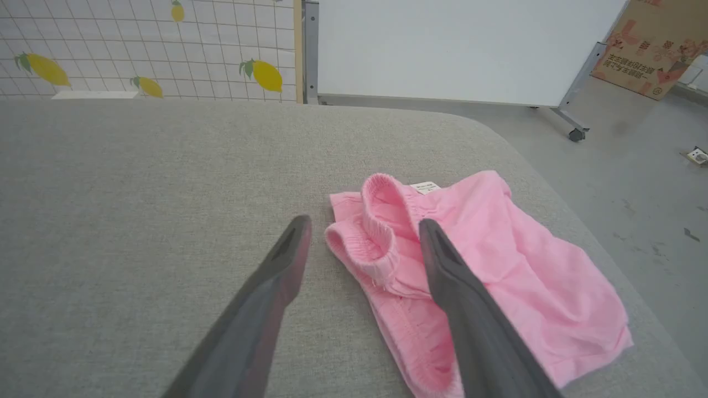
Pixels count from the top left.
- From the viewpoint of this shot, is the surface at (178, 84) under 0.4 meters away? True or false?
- false
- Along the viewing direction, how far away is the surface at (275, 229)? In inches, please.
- Estimated at 9.2 inches.
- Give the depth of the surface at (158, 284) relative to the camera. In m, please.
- Close to 0.184 meters.
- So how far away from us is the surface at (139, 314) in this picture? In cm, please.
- About 16.7 centimeters from the camera.
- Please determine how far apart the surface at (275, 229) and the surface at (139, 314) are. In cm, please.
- Roughly 10.5 centimeters in a straight line.
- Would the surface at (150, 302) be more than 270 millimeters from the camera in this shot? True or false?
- false
